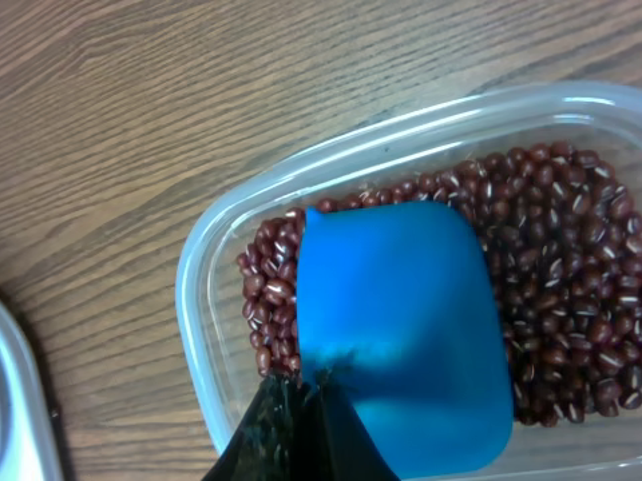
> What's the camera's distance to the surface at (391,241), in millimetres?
111 mm
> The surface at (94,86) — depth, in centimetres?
23.4 cm
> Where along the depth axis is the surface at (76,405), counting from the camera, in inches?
9.9 in
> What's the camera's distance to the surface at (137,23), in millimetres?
224 mm
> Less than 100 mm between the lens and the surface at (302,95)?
No
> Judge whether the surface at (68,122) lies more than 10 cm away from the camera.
Yes
